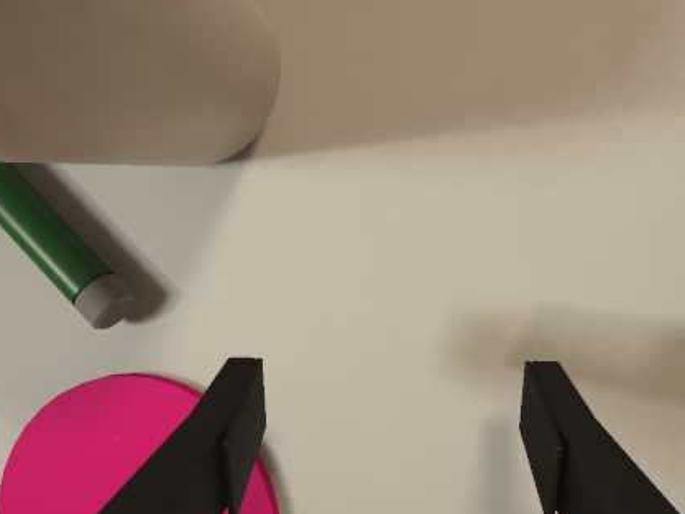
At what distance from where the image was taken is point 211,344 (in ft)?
0.611

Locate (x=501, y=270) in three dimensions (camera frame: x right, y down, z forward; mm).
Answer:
(40, 3, 164)

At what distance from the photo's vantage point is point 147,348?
192 mm

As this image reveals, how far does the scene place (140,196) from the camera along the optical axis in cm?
19.1

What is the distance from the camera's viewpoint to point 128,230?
0.193 metres

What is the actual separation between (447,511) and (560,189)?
8.7cm

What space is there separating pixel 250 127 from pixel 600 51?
0.090 m

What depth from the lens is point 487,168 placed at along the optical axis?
164 mm

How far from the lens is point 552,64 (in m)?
0.159

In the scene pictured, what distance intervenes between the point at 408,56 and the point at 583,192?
0.057 meters

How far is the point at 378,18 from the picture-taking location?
171mm

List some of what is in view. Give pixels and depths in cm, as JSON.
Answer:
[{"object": "marker", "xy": [46, 240], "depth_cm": 18.5}, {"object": "coaster", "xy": [94, 463], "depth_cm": 19.2}, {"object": "cup", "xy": [56, 17], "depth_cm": 9.0}]

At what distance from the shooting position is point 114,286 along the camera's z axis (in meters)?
0.184

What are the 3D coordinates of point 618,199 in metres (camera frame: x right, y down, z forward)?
(0.067, -0.014, 0.156)
